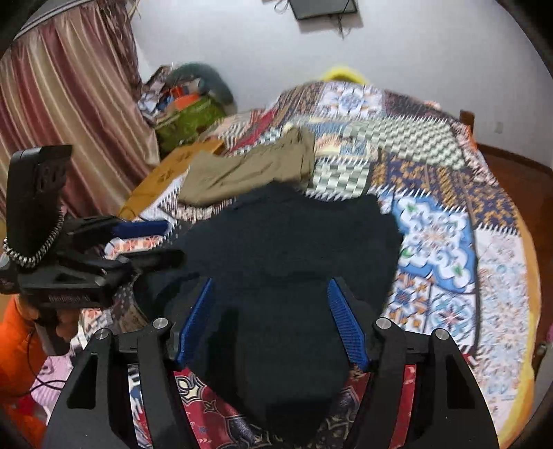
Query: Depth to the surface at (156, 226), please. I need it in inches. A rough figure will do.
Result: 8 inches
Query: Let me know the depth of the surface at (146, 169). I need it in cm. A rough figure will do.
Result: 151 centimeters
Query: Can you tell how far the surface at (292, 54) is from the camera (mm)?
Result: 1098 millimeters
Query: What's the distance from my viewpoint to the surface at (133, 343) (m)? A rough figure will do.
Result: 0.06 meters
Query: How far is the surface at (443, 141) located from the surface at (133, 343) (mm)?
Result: 553 millimeters
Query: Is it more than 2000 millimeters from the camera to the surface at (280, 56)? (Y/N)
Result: N
